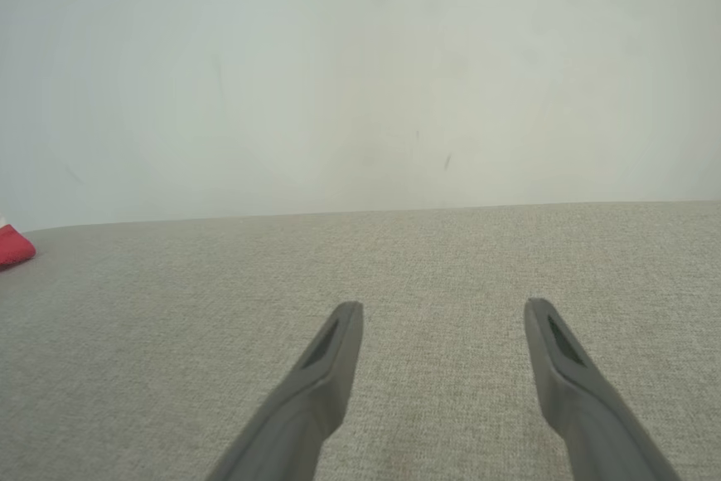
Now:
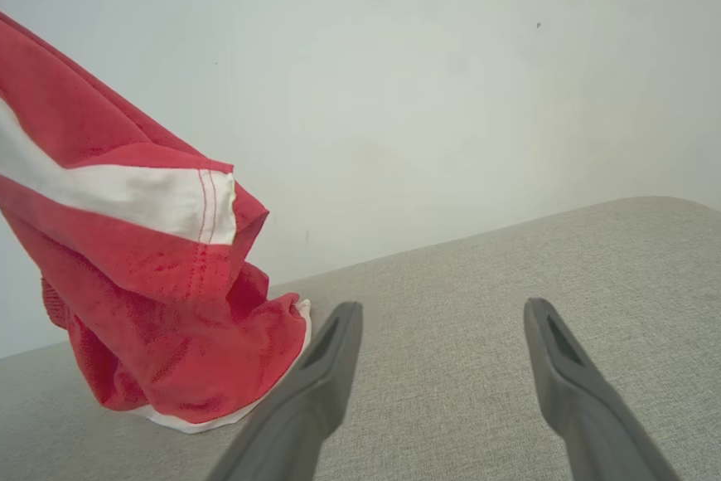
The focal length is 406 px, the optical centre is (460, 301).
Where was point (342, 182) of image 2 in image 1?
[512, 100]
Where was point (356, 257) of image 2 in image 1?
[500, 200]
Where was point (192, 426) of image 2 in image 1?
hidden
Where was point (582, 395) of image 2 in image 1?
on the gripper
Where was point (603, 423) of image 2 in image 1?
on the gripper
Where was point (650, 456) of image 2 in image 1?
on the gripper
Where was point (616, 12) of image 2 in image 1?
out of view
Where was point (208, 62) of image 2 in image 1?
out of view
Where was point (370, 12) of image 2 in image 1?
out of view
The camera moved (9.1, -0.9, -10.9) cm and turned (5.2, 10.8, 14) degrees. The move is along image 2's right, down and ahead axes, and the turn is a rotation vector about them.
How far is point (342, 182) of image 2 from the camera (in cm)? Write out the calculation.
Same point in image 1: (512, 100)
Lens distortion: small
With the camera's turn undone = (512, 100) rotated by (-5.2, -10.8, -14) degrees = (391, 146)
Parallax in x = 391 - 342 = 49 px
Pixels from centre = 391 - 460 = -69 px
Depth = (focal length · move right - pixels from centre · move ahead) / parallax = (406 · 9.1 - (-69) · (-10.9)) / 49 = (3694.6 - 752.1) / 49 = 2942.5 / 49 = 60.1 cm
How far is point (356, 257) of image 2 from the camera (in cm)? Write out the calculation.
Same point in image 1: (500, 200)
Lens distortion: small
With the camera's turn undone = (500, 200) rotated by (-5.2, -10.8, -14) degrees = (403, 240)
Parallax in x = 403 - 356 = 47 px
Pixels from centre = 403 - 460 = -57 px
Depth = (focal length · move right - pixels from centre · move ahead) / parallax = (406 · 9.1 - (-57) · (-10.9)) / 47 = (3694.6 - 621.3) / 47 = 3073.3 / 47 = 65.4 cm
